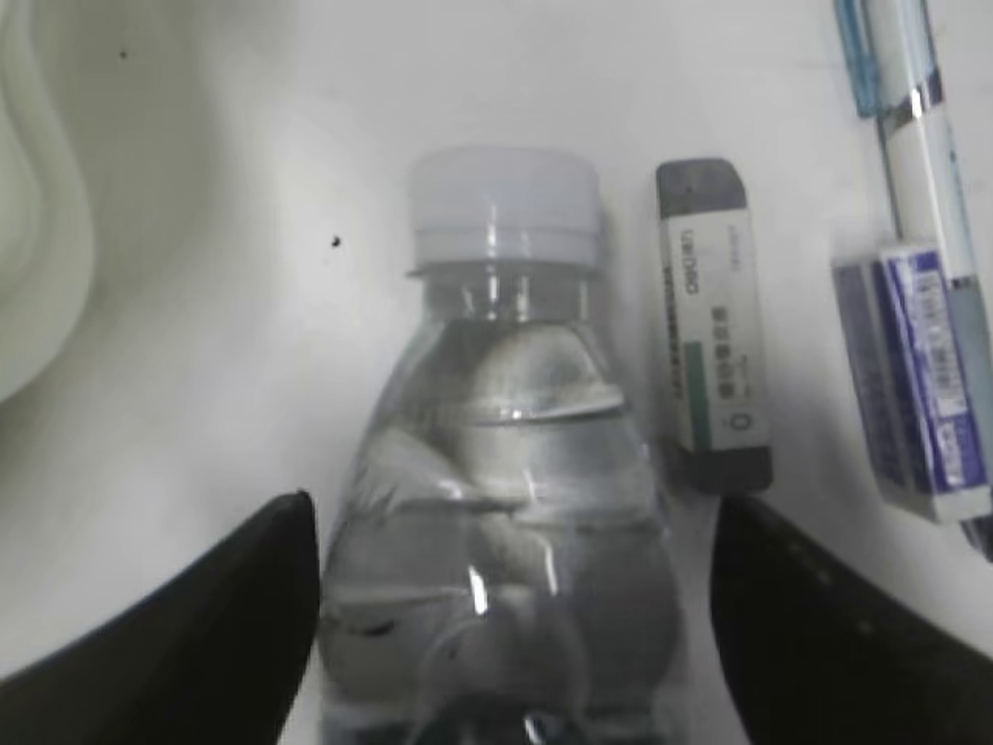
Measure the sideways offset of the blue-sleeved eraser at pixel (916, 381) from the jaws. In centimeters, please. Right 7.3 centimeters.
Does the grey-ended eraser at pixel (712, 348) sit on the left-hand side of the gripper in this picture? Nope.
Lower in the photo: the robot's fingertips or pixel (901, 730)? Pixel (901, 730).
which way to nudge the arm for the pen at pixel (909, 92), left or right Right.
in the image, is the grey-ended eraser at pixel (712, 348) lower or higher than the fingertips Higher.
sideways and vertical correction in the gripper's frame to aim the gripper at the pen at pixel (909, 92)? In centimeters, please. Right 7.8 centimeters / up 6.8 centimeters.
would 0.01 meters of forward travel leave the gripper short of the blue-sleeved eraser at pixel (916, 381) Yep.
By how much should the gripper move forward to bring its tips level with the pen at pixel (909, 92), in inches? 2.4 inches.
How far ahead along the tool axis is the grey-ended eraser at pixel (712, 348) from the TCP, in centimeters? 3.9 centimeters.
